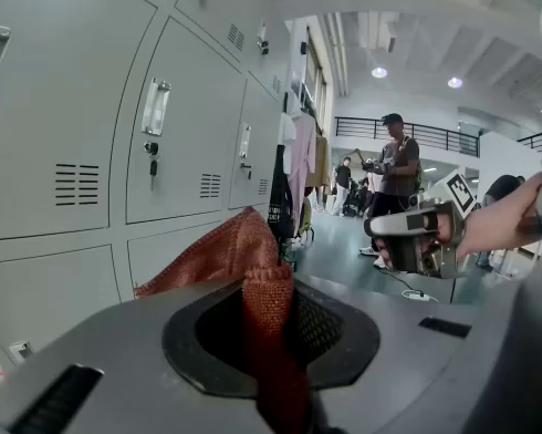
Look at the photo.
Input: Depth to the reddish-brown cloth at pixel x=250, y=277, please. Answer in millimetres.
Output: 81 mm
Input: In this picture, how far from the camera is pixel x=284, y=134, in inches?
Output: 46.5 in
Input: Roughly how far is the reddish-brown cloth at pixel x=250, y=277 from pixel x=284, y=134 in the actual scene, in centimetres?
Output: 128.9 cm
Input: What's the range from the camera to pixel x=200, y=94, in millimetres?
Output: 302 mm
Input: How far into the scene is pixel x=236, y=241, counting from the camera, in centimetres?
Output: 10.2 cm
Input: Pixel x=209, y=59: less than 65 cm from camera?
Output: yes
